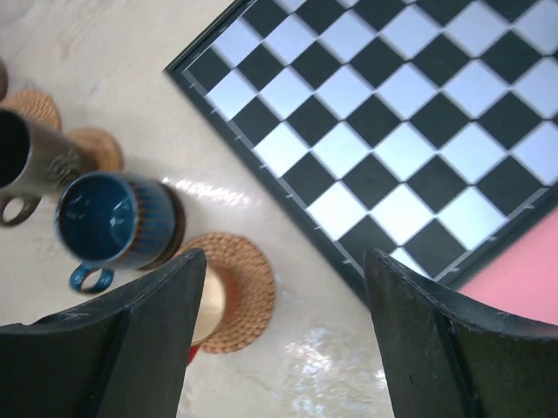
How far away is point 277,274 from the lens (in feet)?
0.99

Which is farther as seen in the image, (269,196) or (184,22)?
(184,22)

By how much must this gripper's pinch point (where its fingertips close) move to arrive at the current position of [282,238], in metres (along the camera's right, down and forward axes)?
(-0.002, 0.003, 0.156)

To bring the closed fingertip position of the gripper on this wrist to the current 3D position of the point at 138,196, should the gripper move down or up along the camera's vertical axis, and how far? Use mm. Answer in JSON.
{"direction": "up", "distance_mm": 32}

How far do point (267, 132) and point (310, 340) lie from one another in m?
0.18

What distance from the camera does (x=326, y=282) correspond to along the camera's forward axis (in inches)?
11.54

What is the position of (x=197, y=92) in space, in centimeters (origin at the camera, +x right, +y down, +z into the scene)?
(-8.2, -11.2, 31.6)

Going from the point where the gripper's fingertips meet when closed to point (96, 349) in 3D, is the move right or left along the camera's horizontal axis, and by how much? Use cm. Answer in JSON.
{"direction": "left", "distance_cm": 3.5}

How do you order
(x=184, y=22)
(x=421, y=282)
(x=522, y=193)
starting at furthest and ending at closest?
1. (x=184, y=22)
2. (x=522, y=193)
3. (x=421, y=282)

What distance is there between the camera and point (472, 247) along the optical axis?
25.4cm

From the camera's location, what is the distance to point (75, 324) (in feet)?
0.22

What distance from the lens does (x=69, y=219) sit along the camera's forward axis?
0.930 feet

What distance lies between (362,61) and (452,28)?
0.07 m

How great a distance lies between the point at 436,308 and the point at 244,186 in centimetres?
25.3

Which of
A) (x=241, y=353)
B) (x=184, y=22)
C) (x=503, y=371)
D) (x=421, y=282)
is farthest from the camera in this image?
(x=184, y=22)

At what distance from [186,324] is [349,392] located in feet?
0.69

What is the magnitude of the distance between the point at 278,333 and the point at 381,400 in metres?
0.10

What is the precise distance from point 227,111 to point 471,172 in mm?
209

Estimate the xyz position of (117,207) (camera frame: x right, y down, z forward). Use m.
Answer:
(-0.159, -0.006, 0.322)

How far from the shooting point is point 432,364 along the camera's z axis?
0.261 ft

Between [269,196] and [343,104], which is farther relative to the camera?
[269,196]

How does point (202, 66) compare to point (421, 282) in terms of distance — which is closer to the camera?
point (421, 282)

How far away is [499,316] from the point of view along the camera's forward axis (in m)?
0.07

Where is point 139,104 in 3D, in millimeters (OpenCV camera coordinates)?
(-151, -114, 351)

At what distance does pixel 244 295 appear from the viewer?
30.1cm

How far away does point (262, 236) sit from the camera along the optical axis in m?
0.31

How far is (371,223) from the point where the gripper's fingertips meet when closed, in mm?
140
